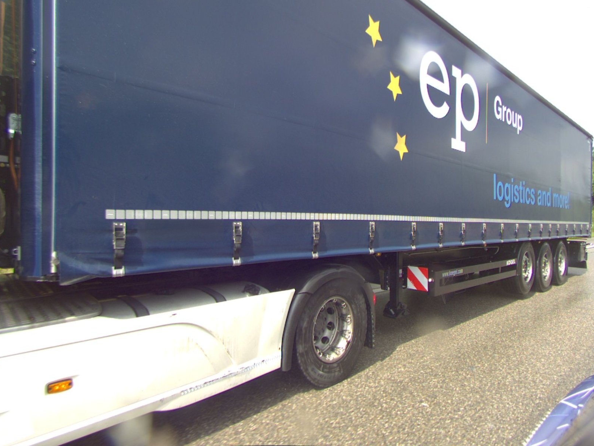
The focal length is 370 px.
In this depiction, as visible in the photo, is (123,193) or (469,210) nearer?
(123,193)

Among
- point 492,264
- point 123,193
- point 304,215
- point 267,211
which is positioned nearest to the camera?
point 123,193

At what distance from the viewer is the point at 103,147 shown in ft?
6.89

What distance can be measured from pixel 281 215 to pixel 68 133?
1.45 meters

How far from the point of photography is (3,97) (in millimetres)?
1694

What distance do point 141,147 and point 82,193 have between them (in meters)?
0.49

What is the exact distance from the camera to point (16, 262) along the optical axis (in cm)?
169

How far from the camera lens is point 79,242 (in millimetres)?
2108

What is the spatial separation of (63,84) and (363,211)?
249 centimetres

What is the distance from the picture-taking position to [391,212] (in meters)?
3.88

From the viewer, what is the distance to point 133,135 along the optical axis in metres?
2.08

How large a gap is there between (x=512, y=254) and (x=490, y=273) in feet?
2.69

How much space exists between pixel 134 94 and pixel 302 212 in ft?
4.62

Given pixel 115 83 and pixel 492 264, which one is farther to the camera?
pixel 492 264

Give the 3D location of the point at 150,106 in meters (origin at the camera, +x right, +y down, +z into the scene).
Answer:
(-0.87, -0.67, 2.14)

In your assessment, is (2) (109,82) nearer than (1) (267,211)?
Yes

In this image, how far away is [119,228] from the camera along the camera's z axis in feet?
6.76

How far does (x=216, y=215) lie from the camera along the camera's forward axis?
238cm

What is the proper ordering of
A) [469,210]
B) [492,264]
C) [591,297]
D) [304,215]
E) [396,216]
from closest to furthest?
[304,215] < [396,216] < [469,210] < [492,264] < [591,297]

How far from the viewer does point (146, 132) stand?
83.3 inches

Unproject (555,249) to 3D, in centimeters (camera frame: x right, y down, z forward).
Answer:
(569, 57, 849)

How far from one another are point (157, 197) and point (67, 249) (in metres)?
0.55

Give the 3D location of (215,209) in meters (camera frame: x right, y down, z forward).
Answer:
(-0.53, -0.09, 2.36)
